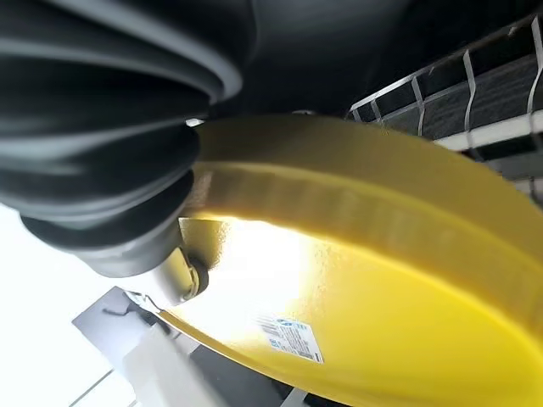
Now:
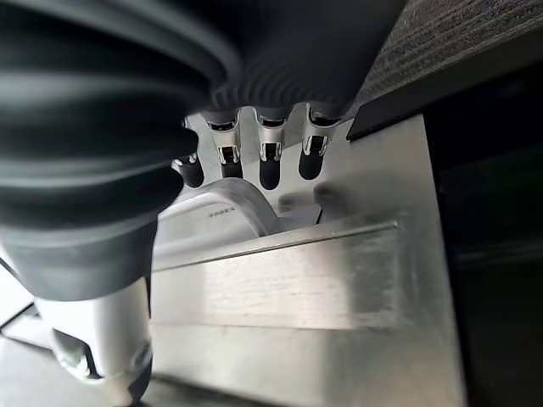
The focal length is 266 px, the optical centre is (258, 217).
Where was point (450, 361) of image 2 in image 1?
out of view
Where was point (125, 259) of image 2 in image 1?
on the gripper
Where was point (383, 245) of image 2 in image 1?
out of view
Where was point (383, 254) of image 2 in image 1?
out of view
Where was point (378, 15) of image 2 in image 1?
on the gripper
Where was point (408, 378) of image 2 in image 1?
out of view
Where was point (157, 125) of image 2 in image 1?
on the gripper
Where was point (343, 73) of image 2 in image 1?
on the gripper
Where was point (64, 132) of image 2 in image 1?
on the gripper
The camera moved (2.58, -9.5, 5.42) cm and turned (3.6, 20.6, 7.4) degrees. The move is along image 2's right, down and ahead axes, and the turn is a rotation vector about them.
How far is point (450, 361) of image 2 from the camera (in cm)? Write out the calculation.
Same point in image 1: out of view, so can't triangulate
Depth by eye ≈ 8.5 cm
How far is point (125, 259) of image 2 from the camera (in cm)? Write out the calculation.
Same point in image 1: it moves with the camera, so can't triangulate
Depth by eye ≈ 6.2 cm
